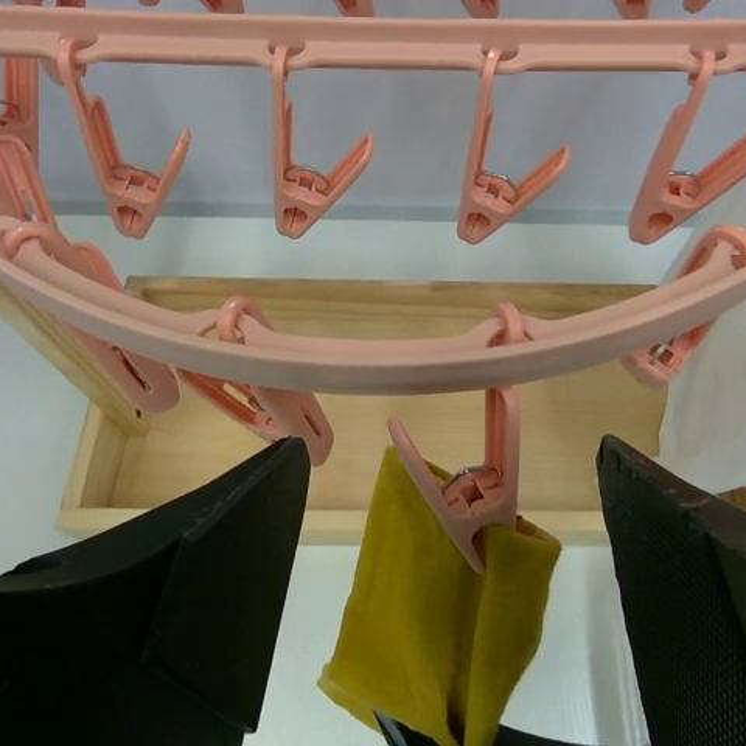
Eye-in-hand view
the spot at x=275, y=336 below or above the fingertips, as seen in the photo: above
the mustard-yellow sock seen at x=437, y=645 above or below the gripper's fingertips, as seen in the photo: below
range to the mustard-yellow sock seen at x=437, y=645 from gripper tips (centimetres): 9
